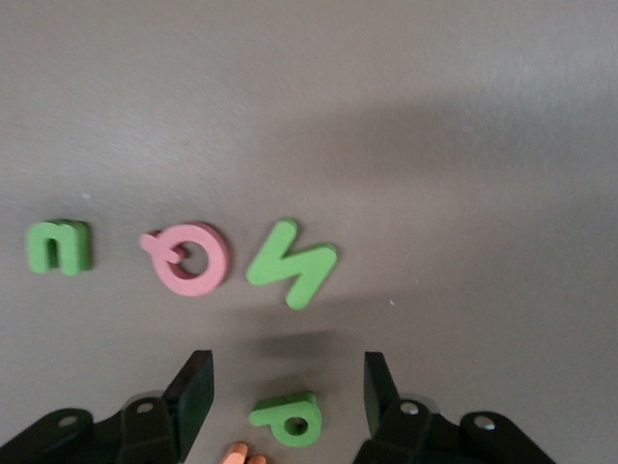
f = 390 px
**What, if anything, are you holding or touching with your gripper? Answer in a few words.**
Nothing.

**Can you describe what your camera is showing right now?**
Several colourful letter-shaped pieces, mostly green with one pink and part of an orange one, are on a plain greyish metallic surface, with two black gripper fingers at the bottom of the view.

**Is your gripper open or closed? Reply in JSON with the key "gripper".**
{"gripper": "open"}

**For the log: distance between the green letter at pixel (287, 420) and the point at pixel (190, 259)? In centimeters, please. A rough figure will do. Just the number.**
9

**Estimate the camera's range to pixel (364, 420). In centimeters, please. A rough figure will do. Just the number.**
19

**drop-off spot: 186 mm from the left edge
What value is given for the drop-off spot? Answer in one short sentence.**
The drop-off spot is given as 186 mm from the left edge.

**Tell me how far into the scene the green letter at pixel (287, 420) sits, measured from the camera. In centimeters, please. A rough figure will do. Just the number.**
19

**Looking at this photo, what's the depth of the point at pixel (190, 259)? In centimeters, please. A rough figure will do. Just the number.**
18

